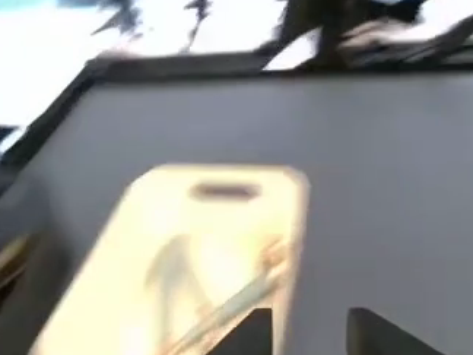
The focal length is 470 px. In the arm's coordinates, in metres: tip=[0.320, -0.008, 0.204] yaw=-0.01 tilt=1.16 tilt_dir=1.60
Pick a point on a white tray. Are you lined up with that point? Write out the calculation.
White tray: pixel (164, 292)
Where the gripper would land, going straight down: below the image
Gap right in the image ≈ -0.110 m
Gap up in the image ≈ 0.186 m
Image right, in the arm's axes = (cos(yaw), sin(yaw)) = (cos(-0.01), sin(-0.01)) = (1.000, -0.010)
Image up, in the arm's axes = (-sin(yaw), cos(yaw)) = (0.010, 1.000)
Move = gap right × image right + gap up × image up = -0.110 × (1.000, -0.010) + 0.186 × (0.010, 1.000) = (-0.108, 0.187) m
New position = tip + move = (0.320, -0.008) + (-0.108, 0.187) = (0.212, 0.179) m
Distance to move = √((-0.108)² + 0.187²) = 0.216 m
Lined up (within 0.02 m)? 0.216 ≥ 0.02, so no
